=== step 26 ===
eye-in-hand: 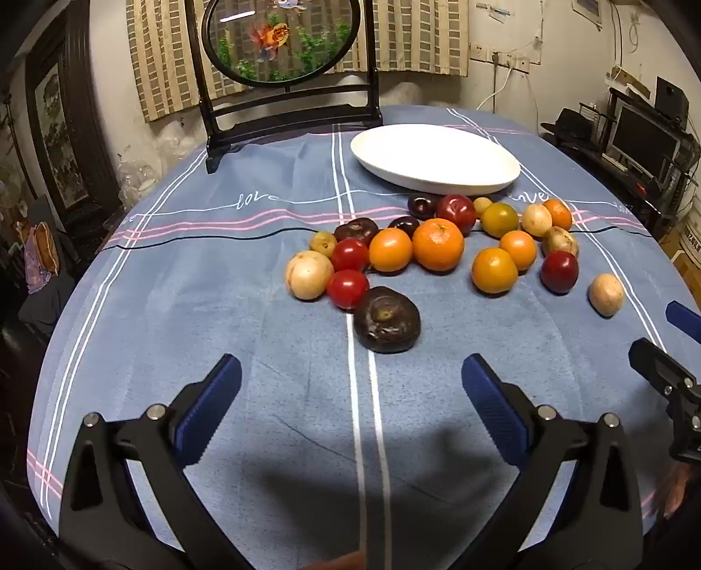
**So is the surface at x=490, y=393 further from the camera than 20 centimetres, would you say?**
No.

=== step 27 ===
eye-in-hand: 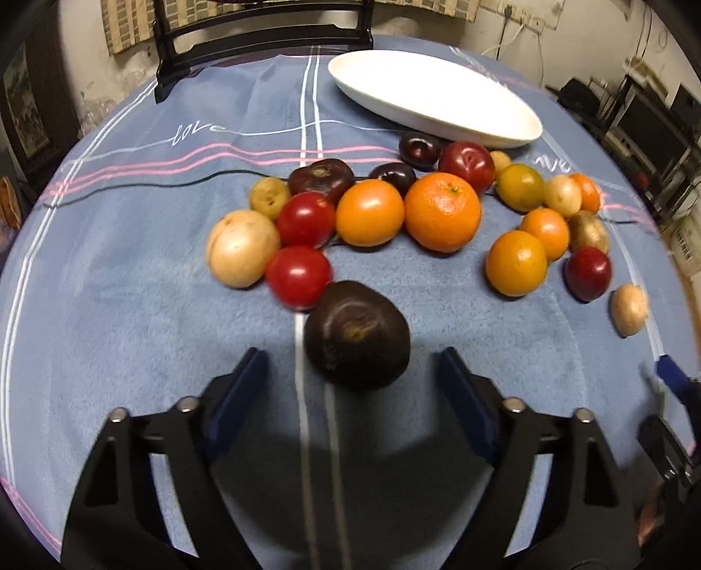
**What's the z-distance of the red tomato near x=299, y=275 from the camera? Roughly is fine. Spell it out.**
Eleven centimetres.

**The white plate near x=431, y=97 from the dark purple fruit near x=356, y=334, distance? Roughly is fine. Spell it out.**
Thirty centimetres.

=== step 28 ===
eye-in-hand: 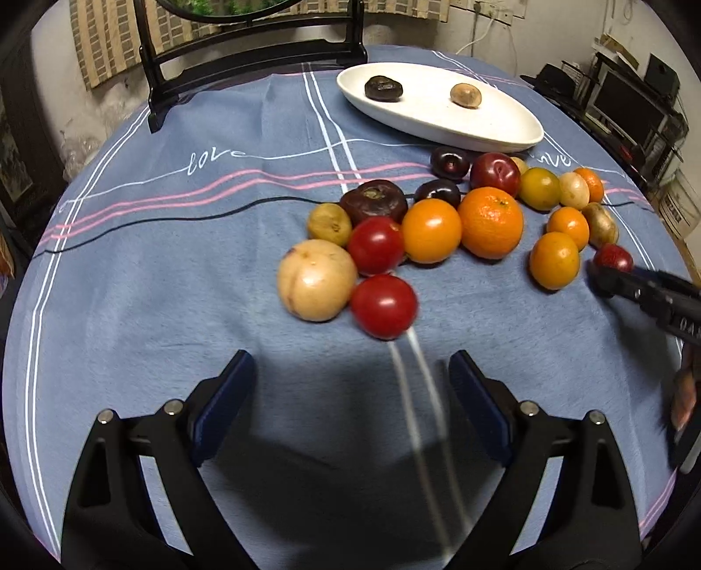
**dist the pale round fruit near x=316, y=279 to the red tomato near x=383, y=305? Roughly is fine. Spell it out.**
Three centimetres.

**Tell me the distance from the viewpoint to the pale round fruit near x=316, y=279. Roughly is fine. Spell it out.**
Twelve centimetres.

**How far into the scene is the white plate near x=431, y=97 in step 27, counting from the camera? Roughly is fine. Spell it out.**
Twenty-six centimetres.

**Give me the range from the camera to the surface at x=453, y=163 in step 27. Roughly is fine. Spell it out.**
Sixteen centimetres.

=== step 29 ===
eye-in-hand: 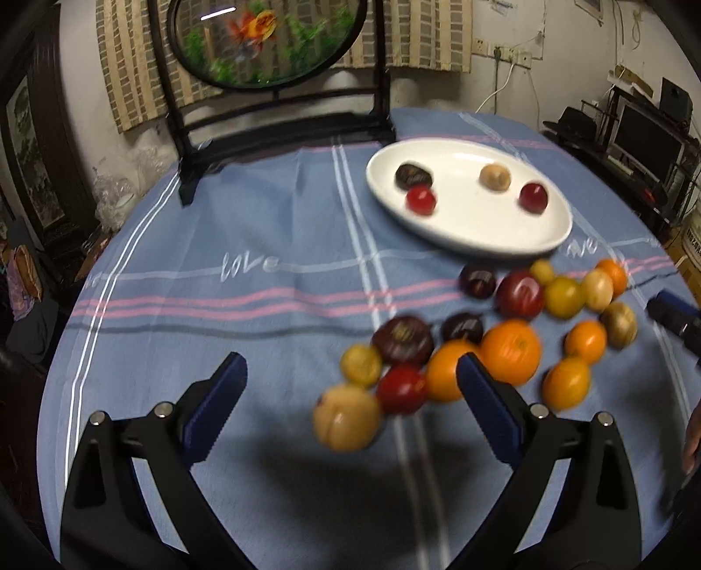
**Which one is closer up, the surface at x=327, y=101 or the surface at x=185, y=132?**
The surface at x=185, y=132.

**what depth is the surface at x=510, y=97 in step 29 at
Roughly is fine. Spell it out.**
Eighty-six centimetres.

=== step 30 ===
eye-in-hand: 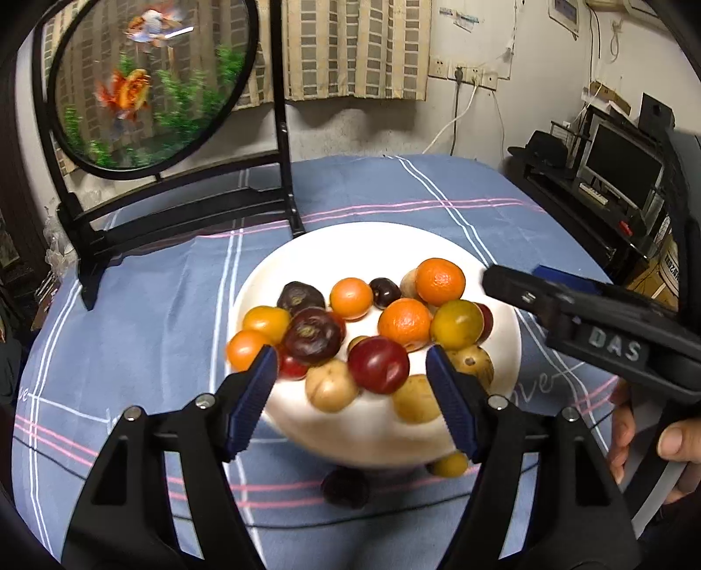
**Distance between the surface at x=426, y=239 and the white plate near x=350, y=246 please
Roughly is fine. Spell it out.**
Nine centimetres.

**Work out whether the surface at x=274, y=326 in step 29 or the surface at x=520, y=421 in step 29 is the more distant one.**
The surface at x=274, y=326 in step 29.

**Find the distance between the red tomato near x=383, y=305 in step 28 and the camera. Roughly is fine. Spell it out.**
Twelve centimetres.

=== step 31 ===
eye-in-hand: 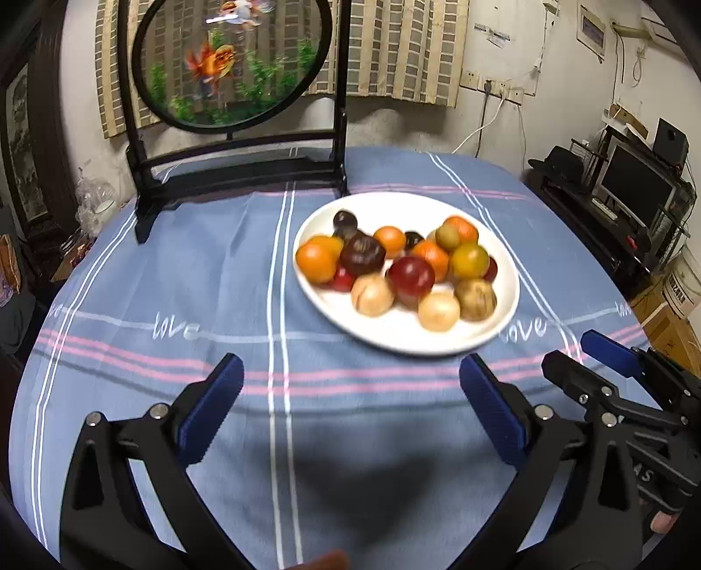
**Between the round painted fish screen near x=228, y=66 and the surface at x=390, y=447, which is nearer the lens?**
The surface at x=390, y=447.

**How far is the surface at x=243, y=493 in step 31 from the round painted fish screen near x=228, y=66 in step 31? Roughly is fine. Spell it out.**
Forty-eight centimetres.

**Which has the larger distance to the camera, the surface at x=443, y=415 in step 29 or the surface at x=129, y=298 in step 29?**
The surface at x=129, y=298 in step 29.

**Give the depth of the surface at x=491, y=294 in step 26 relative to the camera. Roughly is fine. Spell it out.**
Twenty centimetres.

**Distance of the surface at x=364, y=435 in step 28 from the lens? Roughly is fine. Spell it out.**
Eleven centimetres.

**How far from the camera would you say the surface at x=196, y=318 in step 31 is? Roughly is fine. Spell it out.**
Twenty-four centimetres.

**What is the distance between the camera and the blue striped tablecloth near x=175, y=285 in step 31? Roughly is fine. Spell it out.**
Twenty-seven centimetres.

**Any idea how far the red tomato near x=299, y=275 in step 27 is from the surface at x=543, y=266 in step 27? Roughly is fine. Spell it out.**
Thirteen centimetres.

